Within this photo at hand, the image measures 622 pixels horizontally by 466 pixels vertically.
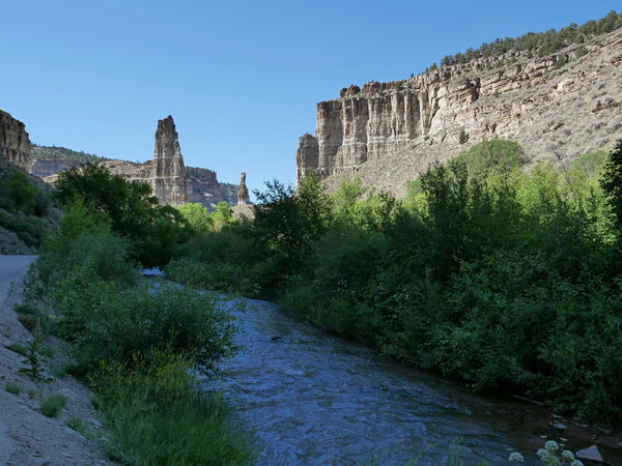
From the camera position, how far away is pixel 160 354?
739 cm

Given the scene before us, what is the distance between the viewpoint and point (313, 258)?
68.7ft

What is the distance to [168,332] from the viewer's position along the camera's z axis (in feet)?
26.6

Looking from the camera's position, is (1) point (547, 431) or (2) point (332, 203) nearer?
(1) point (547, 431)

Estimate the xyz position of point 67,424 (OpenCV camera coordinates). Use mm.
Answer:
(-2635, 2073, 5281)

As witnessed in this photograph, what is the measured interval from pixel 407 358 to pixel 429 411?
3.34 m

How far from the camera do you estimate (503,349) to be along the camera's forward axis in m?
9.09

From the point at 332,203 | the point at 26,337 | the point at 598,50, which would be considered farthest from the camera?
the point at 598,50

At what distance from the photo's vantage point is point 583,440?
705 centimetres

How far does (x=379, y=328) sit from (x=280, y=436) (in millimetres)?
6685

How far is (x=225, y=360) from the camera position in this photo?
36.2 feet

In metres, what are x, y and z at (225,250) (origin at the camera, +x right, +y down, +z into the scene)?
(-5.77, 1.15, 32.84)

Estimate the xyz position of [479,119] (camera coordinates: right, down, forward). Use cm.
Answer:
(2395, -1614, 6925)

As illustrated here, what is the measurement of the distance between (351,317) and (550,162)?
28.3 meters

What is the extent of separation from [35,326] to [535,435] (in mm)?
9135

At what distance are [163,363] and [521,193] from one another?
17.8 metres

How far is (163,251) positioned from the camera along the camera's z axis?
33938 millimetres

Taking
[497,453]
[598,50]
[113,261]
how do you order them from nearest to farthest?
[497,453], [113,261], [598,50]

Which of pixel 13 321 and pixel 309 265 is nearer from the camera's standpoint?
pixel 13 321

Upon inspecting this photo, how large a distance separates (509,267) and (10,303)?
10804 mm

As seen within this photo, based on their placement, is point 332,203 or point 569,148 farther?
point 569,148

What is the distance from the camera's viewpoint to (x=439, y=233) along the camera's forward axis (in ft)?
44.2

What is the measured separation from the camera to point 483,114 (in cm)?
6944
